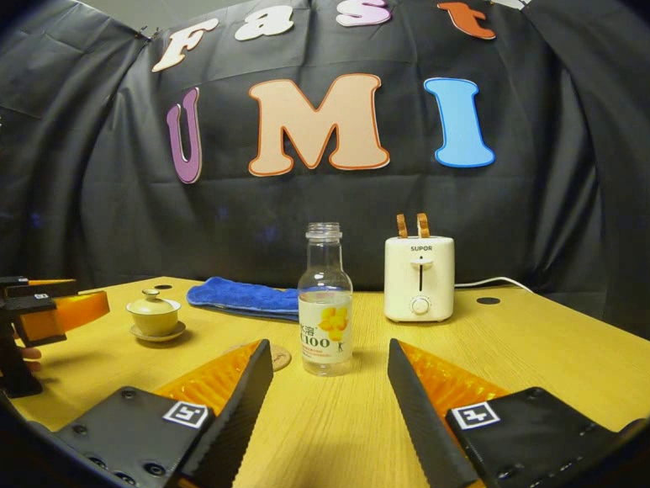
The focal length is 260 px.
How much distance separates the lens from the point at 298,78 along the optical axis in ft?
1.83

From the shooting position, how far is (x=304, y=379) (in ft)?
0.83

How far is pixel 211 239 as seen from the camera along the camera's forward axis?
70.4 cm

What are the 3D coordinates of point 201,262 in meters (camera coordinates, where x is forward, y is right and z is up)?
(0.725, -0.387, -0.064)

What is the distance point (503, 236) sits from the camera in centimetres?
54.7

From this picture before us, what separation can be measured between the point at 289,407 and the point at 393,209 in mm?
523

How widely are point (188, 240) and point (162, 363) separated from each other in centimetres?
55.7

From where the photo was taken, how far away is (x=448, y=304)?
1.310 feet

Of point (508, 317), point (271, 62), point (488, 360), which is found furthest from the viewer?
point (271, 62)

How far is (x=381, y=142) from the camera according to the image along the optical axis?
0.56 m

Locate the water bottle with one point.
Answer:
[325, 303]

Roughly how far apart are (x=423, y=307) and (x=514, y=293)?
0.34 meters

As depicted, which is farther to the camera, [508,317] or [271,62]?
[271,62]

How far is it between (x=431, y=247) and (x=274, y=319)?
1.051 feet

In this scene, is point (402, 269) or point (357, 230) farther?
point (357, 230)

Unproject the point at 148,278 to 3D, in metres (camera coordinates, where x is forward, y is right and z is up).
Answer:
(0.732, -0.639, -0.143)

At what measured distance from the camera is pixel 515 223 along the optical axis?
0.53 m

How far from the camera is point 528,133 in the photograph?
1.501 ft
